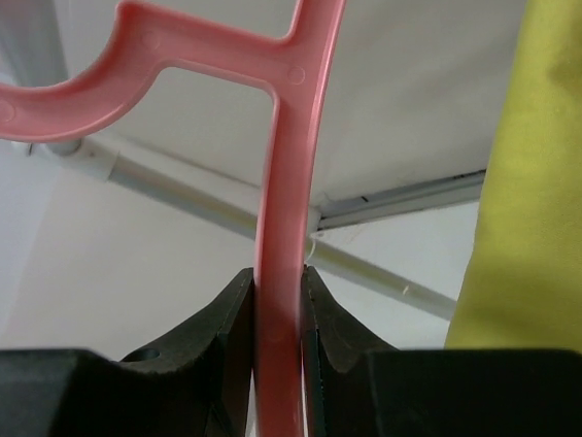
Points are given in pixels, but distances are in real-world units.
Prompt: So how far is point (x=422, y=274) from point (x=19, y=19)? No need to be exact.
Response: 557 mm

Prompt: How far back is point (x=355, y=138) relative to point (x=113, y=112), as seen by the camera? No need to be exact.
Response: 507 mm

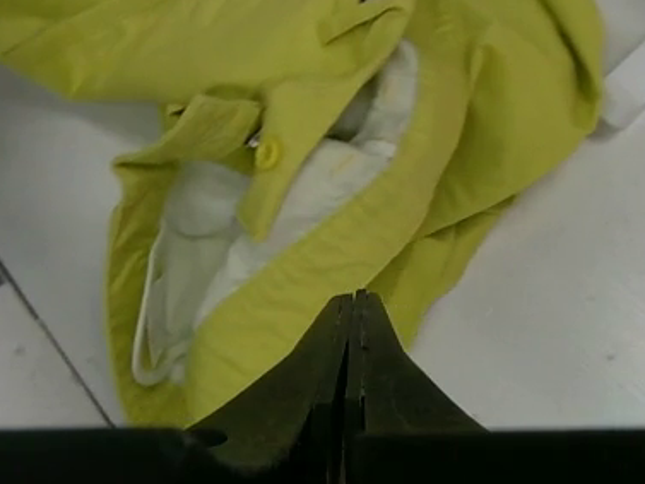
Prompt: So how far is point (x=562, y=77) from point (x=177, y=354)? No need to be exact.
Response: 255 mm

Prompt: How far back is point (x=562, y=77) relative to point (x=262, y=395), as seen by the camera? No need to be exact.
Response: 264 mm

